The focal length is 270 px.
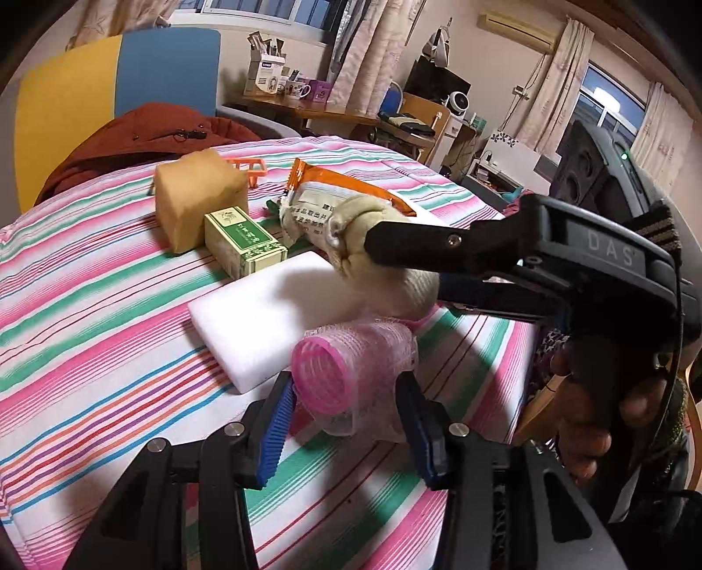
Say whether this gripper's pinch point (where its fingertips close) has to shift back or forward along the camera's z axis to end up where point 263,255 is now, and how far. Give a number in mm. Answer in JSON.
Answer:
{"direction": "forward", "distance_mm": 38}

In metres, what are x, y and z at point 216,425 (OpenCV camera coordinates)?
(-0.063, 0.058, 0.112)

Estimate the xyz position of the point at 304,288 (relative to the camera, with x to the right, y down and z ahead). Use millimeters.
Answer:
(-25, -11, 163)

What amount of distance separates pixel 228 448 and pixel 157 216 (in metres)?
0.223

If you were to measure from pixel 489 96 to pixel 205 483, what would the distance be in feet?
10.510

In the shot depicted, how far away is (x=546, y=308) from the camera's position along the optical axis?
0.413 feet

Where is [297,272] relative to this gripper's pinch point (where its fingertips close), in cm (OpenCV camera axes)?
(-3.1, -5.7, 4.0)

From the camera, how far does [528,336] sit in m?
0.242

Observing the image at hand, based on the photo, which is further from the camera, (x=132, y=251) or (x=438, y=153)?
(x=438, y=153)

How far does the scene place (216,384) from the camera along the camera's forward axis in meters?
0.127

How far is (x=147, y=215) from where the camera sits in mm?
207

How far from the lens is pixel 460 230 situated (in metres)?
0.092

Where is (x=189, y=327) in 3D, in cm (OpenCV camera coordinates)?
(-9.5, 1.3, 14.5)

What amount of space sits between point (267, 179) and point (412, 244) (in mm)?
285

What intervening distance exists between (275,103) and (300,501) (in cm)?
112.3

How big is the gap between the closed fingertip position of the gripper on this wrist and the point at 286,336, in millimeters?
37

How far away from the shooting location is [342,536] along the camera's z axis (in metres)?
0.090

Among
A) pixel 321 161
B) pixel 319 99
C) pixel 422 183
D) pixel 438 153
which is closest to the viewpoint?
pixel 321 161

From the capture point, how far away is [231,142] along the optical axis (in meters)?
0.424

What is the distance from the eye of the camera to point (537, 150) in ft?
5.909

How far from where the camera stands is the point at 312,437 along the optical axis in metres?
0.122

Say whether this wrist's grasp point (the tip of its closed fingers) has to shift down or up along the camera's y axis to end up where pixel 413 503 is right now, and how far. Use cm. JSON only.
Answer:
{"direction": "down", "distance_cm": 6.7}

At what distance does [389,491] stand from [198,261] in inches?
7.91

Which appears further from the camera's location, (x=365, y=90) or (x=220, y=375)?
(x=365, y=90)

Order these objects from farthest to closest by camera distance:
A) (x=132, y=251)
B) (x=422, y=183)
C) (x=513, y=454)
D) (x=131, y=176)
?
(x=422, y=183), (x=131, y=176), (x=132, y=251), (x=513, y=454)

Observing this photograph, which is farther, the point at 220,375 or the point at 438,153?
the point at 438,153

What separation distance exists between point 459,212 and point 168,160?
0.492 meters
